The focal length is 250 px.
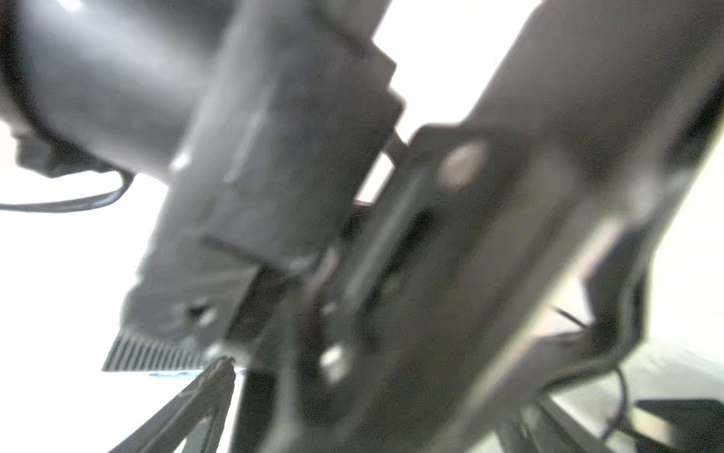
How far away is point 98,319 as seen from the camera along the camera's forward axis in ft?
0.490

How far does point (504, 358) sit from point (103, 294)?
22.0 centimetres

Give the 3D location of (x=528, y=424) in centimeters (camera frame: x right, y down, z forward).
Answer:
(4.8, 5.4, 7.3)

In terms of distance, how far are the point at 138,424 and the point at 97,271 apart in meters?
0.103

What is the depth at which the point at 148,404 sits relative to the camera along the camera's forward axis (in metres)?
0.123

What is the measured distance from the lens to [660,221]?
3.9cm

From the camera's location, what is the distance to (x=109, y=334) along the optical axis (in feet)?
0.472

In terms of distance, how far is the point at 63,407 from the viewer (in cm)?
12.7

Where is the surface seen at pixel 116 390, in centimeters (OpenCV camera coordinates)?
(-12.3, 7.9, 12.8)

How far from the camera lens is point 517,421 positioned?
7.7 centimetres

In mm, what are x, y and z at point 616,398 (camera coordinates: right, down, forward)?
(104, 67, 103)

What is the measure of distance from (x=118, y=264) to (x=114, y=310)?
3.2 centimetres

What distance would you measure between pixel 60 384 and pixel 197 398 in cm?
12.8

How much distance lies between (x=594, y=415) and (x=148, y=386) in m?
0.201

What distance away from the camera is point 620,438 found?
0.097 metres

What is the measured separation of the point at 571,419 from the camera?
0.065 m

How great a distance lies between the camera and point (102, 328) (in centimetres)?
14.6
